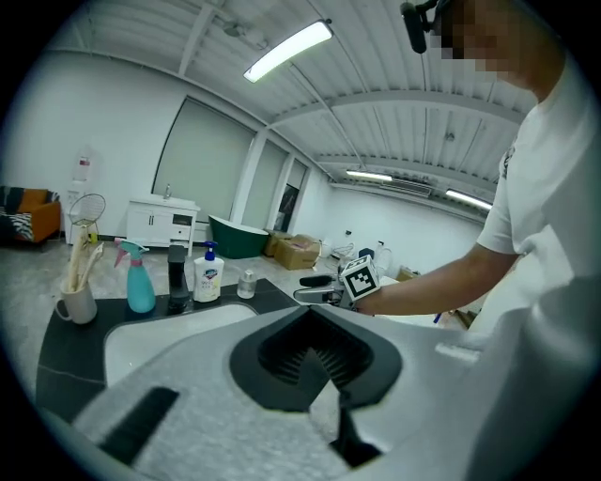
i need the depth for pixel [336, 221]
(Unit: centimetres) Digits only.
513.9
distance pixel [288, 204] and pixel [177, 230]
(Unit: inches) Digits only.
116.5
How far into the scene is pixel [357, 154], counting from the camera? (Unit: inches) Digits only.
106.2
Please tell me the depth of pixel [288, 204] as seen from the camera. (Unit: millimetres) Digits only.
4120
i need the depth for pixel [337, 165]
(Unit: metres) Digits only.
3.987
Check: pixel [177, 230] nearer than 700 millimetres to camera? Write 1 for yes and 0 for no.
0
